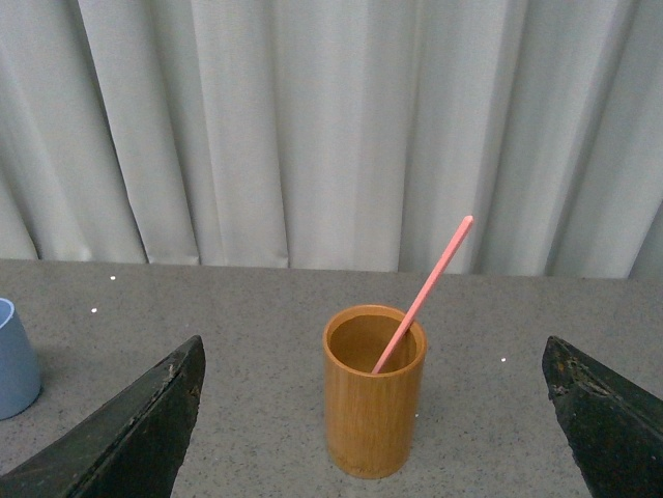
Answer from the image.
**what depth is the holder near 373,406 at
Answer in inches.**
12.1 inches

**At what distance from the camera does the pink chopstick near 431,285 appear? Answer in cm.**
32.3 centimeters

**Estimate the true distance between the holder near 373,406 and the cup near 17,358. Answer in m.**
0.349 meters

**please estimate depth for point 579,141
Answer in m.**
0.531 meters

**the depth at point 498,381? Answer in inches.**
17.6 inches

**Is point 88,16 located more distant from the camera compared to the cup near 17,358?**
yes

